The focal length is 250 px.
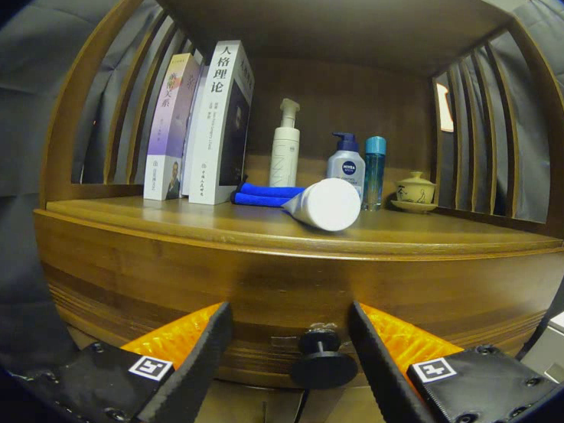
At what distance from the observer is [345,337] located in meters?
0.142

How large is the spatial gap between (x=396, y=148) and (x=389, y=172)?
0.064 m

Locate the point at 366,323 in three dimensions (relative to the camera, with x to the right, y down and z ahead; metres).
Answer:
(0.043, 0.067, 0.113)

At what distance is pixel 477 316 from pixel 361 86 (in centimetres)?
52.3

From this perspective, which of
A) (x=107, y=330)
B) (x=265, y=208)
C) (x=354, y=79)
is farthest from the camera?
(x=354, y=79)

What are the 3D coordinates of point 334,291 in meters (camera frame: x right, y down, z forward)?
(0.030, 0.055, 0.139)

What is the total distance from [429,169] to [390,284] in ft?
1.461

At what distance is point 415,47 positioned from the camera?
33.0 centimetres

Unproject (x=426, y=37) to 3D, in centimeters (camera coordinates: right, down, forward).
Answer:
(25.4, -36.2, 28.4)

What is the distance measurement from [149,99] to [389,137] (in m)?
0.456

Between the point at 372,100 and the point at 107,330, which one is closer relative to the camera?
the point at 107,330

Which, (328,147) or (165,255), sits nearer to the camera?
(165,255)

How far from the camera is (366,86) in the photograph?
0.461 m

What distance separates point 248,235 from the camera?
0.148 m

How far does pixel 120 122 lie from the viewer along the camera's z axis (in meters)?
0.255

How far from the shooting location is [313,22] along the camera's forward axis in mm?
312

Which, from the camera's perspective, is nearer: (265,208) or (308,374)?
(308,374)

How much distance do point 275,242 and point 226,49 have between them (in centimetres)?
31.5

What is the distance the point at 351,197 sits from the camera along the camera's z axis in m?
0.157

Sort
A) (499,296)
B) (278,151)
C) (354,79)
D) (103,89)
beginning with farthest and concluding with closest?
(103,89) → (354,79) → (278,151) → (499,296)

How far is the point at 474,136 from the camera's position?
0.311 m

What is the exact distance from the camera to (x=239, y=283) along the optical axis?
14.2cm

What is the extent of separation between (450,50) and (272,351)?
1.926ft
